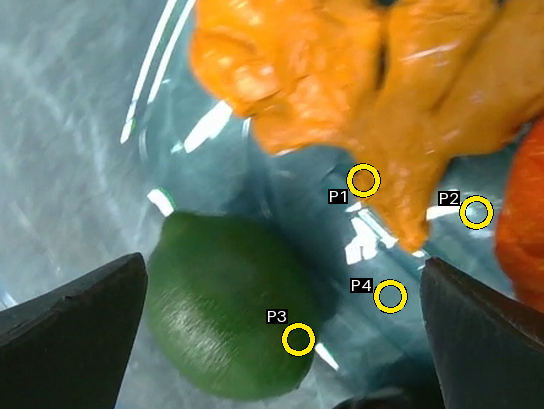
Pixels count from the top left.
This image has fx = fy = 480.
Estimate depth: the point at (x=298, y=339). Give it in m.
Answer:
0.187
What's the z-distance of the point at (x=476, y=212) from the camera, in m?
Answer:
0.172
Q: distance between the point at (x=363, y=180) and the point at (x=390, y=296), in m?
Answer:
0.070
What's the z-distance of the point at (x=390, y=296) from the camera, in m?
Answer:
0.206
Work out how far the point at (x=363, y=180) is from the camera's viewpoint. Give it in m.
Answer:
0.159
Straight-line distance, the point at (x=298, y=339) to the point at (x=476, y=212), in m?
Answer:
0.083
